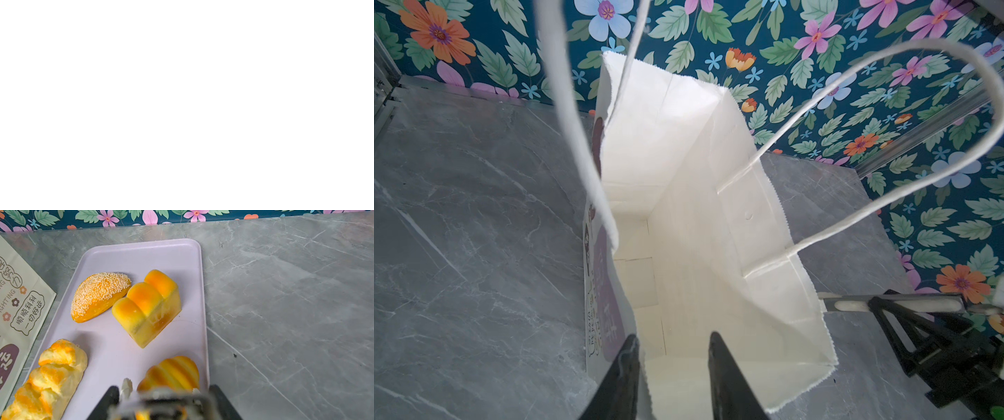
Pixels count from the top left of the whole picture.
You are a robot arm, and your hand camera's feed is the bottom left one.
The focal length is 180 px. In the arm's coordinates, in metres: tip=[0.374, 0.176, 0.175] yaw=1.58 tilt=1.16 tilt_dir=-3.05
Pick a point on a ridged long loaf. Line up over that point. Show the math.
Ridged long loaf: pixel (44, 391)
Spot straight below the gripper: (160, 393)
Error right in the image ≈ -0.166 m
Error up in the image ≈ 0.032 m
Image right, in the arm's axes = (cos(yaw), sin(yaw)) = (cos(1.58), sin(1.58)) = (-0.009, 1.000)
Image up, in the arm's axes = (-sin(yaw), cos(yaw)) = (-1.000, -0.009)
Move = error right × image right + error up × image up = -0.166 × (-0.009, 1.000) + 0.032 × (-1.000, -0.009) = (-0.031, -0.166) m
Goal = tip + move = (0.374, 0.176) + (-0.031, -0.166) = (0.343, 0.010) m
Distance to move = √((-0.031)² + (-0.166)²) = 0.169 m
Lined up before the move (within 0.02 m)? 0.169 ≥ 0.02, so no
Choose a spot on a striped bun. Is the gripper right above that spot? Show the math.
Striped bun: pixel (169, 372)
Spot straight below the gripper: (160, 393)
Error right in the image ≈ -0.011 m, ignoring height (the point only appears right of the landing spot because of the viewpoint)
Error up in the image ≈ 0.042 m
Image right, in the arm's axes = (cos(yaw), sin(yaw)) = (cos(1.58), sin(1.58)) = (-0.009, 1.000)
Image up, in the arm's axes = (-sin(yaw), cos(yaw)) = (-1.000, -0.009)
Move = error right × image right + error up × image up = -0.011 × (-0.009, 1.000) + 0.042 × (-1.000, -0.009) = (-0.042, -0.011) m
Goal = tip + move = (0.374, 0.176) + (-0.042, -0.011) = (0.332, 0.165) m
Distance to move = √((-0.042)² + (-0.011)²) = 0.043 m
Lined up (within 0.02 m)? 0.043 ≥ 0.02, so no
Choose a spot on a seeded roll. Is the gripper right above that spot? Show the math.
Seeded roll: pixel (99, 296)
Spot straight below the gripper: (160, 393)
Error right in the image ≈ -0.123 m
Error up in the image ≈ 0.161 m
Image right, in the arm's axes = (cos(yaw), sin(yaw)) = (cos(1.58), sin(1.58)) = (-0.009, 1.000)
Image up, in the arm's axes = (-sin(yaw), cos(yaw)) = (-1.000, -0.009)
Move = error right × image right + error up × image up = -0.123 × (-0.009, 1.000) + 0.161 × (-1.000, -0.009) = (-0.160, -0.124) m
Goal = tip + move = (0.374, 0.176) + (-0.160, -0.124) = (0.214, 0.052) m
Distance to move = √((-0.160)² + (-0.124)²) = 0.202 m
Lined up (within 0.02 m)? 0.202 ≥ 0.02, so no
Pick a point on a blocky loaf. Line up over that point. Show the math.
Blocky loaf: pixel (146, 305)
Spot straight below the gripper: (160, 393)
Error right in the image ≈ -0.034 m
Error up in the image ≈ 0.117 m
Image right, in the arm's axes = (cos(yaw), sin(yaw)) = (cos(1.58), sin(1.58)) = (-0.009, 1.000)
Image up, in the arm's axes = (-sin(yaw), cos(yaw)) = (-1.000, -0.009)
Move = error right × image right + error up × image up = -0.034 × (-0.009, 1.000) + 0.117 × (-1.000, -0.009) = (-0.117, -0.035) m
Goal = tip + move = (0.374, 0.176) + (-0.117, -0.035) = (0.257, 0.141) m
Distance to move = √((-0.117)² + (-0.035)²) = 0.122 m
Lined up before the move (within 0.02 m)? 0.122 ≥ 0.02, so no
